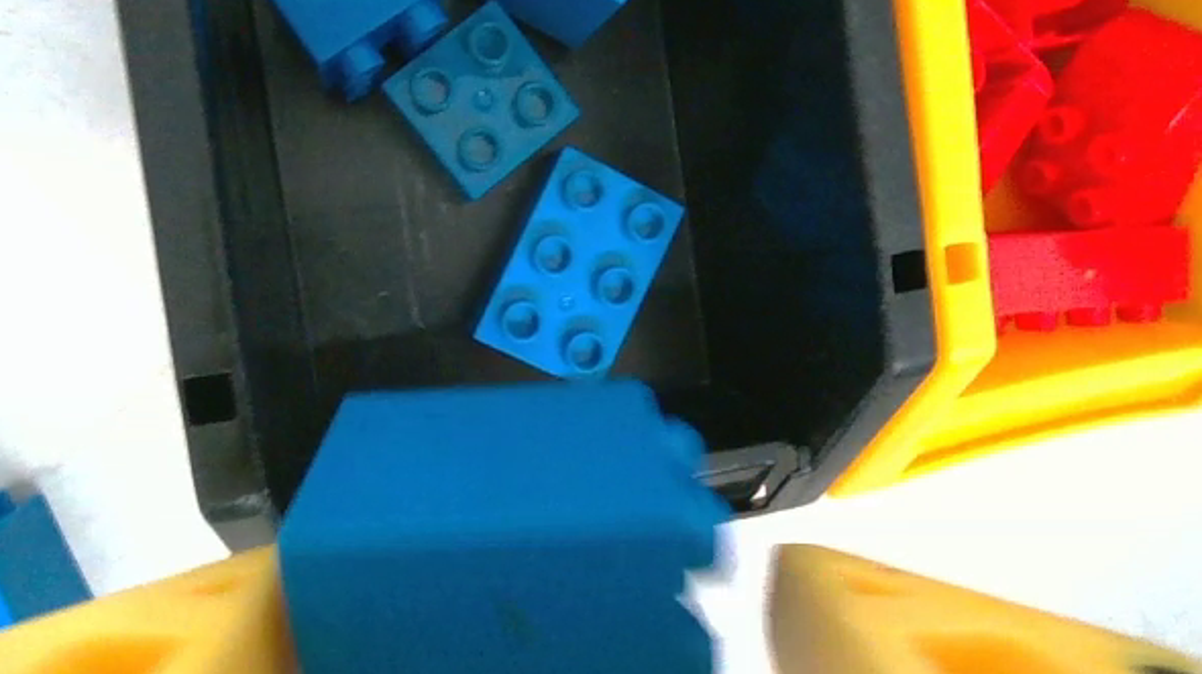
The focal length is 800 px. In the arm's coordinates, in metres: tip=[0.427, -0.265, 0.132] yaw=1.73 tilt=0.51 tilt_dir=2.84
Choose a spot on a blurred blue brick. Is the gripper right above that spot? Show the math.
Blurred blue brick: pixel (500, 579)
Going straight down, the gripper lands at: (545, 588)
Offset right in the picture ≈ -0.009 m
Offset up in the picture ≈ 0.008 m
Picture right, in the arm's axes = (cos(yaw), sin(yaw)) = (cos(1.73), sin(1.73)) = (-0.159, 0.987)
Picture up, in the arm's axes = (-sin(yaw), cos(yaw)) = (-0.987, -0.159)
Move = offset right * picture right + offset up * picture up = -0.009 * (-0.159, 0.987) + 0.008 * (-0.987, -0.159) = (-0.006, -0.010) m
New position = tip + move = (0.427, -0.265) + (-0.006, -0.010) = (0.421, -0.275) m
Length of the move = sqrt((-0.006)^2 + (-0.010)^2) = 0.012 m
Lined up (within 0.02 m)? 0.012 < 0.02, so yes
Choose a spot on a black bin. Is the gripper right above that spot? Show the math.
Black bin: pixel (155, 100)
Going straight down, the gripper lands at: (545, 588)
Offset right in the picture ≈ -0.048 m
Offset up in the picture ≈ 0.061 m
Picture right, in the arm's axes = (cos(yaw), sin(yaw)) = (cos(1.73), sin(1.73)) = (-0.159, 0.987)
Picture up, in the arm's axes = (-sin(yaw), cos(yaw)) = (-0.987, -0.159)
Move = offset right * picture right + offset up * picture up = -0.048 * (-0.159, 0.987) + 0.061 * (-0.987, -0.159) = (-0.053, -0.057) m
New position = tip + move = (0.427, -0.265) + (-0.053, -0.057) = (0.374, -0.322) m
Length of the move = sqrt((-0.053)^2 + (-0.057)^2) = 0.078 m
Lined up (within 0.02 m)? 0.078 >= 0.02, so no
